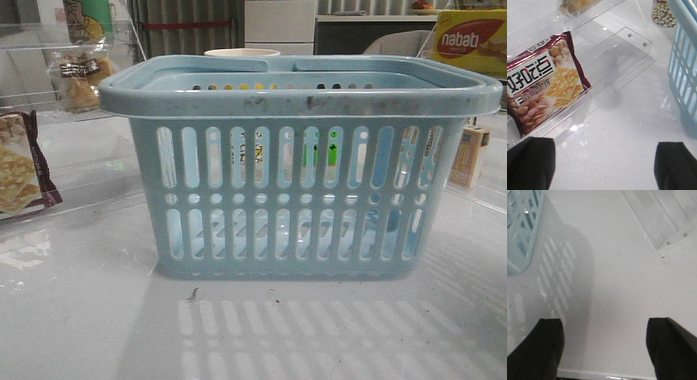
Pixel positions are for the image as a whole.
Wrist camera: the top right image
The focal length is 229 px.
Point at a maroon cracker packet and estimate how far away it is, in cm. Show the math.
Pixel: (541, 87)
Edges: (523, 52), (560, 110)
Span in the image = √((560 − 523)² + (110 − 52)²) = 69 px
Real span ≈ 11.3 cm
Distance from the camera = focal length × real span / span in the image = 229 × 11.3 / 69 = 37.5 cm
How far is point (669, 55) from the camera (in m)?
0.511
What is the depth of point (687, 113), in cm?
39.6
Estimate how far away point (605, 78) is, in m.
0.473
